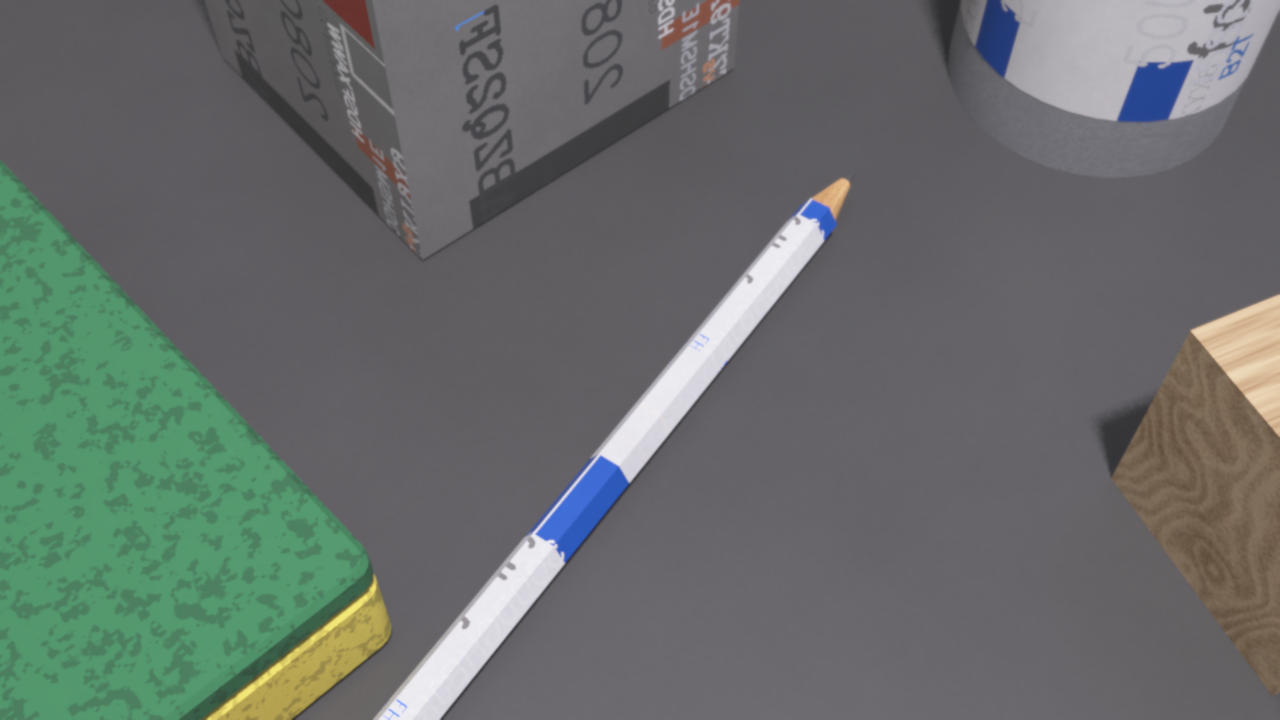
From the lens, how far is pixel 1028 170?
0.272m

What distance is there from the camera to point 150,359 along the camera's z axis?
0.216 metres

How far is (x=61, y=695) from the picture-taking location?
185mm

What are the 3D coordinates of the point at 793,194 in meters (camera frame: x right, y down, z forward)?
(0.029, -0.031, 0.269)

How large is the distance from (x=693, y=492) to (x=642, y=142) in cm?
7.8

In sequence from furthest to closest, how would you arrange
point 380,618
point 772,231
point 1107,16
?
point 772,231, point 1107,16, point 380,618

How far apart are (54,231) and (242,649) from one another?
8.4 centimetres

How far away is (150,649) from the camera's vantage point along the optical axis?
0.189m

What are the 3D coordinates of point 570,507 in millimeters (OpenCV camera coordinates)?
(-11, 23, 221)

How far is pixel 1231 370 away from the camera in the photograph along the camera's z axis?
0.196 metres

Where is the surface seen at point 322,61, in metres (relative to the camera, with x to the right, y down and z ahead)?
(-0.054, -0.051, 0.241)

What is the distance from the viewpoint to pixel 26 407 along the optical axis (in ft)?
0.691

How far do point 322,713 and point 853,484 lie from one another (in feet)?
0.297

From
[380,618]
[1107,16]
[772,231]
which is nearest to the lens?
[380,618]

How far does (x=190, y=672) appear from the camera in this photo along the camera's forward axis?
0.612 feet

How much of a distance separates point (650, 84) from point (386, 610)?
0.114m

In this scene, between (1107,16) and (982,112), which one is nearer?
(1107,16)

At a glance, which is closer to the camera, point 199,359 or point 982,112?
point 199,359

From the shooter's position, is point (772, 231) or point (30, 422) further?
point (772, 231)

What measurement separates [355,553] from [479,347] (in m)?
0.060

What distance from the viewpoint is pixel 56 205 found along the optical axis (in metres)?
0.267

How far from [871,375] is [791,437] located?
0.019 metres

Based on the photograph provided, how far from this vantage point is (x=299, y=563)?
0.196 metres
